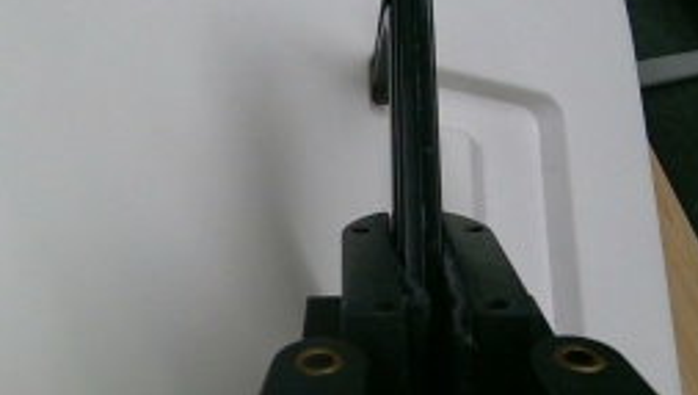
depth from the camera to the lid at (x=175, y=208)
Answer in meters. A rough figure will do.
0.17 m
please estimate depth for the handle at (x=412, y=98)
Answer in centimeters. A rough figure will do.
11 cm
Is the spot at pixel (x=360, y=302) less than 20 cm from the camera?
yes
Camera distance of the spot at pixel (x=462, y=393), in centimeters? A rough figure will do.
8 cm
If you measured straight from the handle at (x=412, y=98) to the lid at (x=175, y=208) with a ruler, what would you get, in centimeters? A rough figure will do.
9 cm
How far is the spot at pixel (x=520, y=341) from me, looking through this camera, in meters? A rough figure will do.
0.07 m
